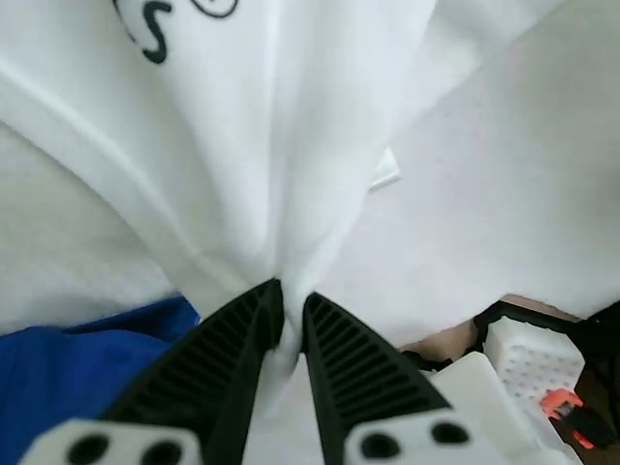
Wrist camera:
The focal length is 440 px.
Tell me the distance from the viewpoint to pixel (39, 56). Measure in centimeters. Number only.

12.4

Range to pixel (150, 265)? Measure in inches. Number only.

6.8

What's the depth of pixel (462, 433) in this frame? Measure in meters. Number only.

0.075

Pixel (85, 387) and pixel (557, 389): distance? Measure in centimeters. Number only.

22.9

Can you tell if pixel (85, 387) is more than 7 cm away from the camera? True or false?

True

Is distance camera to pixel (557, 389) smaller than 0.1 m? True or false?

False

